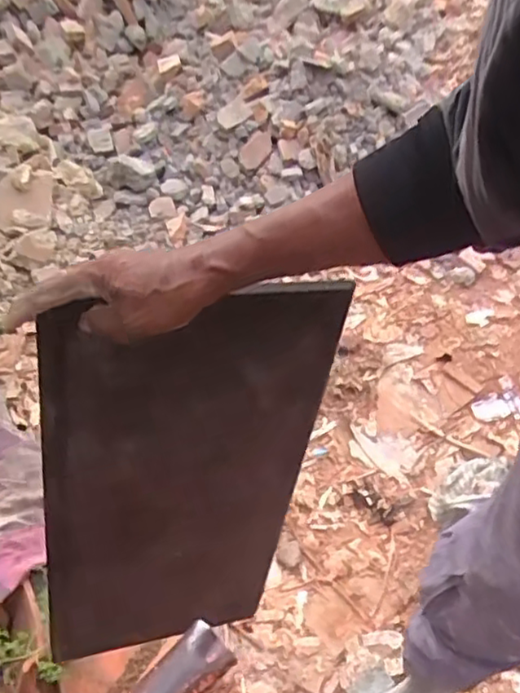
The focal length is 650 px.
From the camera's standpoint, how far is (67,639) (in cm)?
79.0

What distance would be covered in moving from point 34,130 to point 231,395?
6.666ft

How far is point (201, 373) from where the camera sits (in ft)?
2.023

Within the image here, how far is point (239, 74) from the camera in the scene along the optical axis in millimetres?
2212

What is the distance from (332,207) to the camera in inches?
19.43

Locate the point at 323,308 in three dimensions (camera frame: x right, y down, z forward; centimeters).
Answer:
(6.1, -3.6, 63.0)

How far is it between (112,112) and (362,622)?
1983 mm

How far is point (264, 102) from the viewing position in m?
2.144

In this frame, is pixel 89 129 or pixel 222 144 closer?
pixel 222 144

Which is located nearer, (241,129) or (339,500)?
(339,500)

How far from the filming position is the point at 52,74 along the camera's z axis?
251.9 centimetres

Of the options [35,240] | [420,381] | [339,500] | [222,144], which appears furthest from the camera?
[222,144]

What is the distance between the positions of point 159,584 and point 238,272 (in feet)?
1.560

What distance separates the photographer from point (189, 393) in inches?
24.72

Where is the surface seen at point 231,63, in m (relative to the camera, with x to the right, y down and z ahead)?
(-0.096, -0.945, 2.248)

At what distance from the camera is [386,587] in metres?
1.314

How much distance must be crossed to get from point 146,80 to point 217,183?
65.6 cm

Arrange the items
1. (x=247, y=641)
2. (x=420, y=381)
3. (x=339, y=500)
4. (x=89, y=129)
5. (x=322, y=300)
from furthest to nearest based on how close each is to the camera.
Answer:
(x=89, y=129), (x=420, y=381), (x=339, y=500), (x=247, y=641), (x=322, y=300)

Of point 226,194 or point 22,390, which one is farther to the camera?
point 226,194

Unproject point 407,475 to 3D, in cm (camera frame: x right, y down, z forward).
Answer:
(34.4, 30.1, 149.9)

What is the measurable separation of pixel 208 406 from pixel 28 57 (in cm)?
237.3

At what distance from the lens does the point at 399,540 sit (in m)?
1.383

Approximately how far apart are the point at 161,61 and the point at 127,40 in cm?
26.9
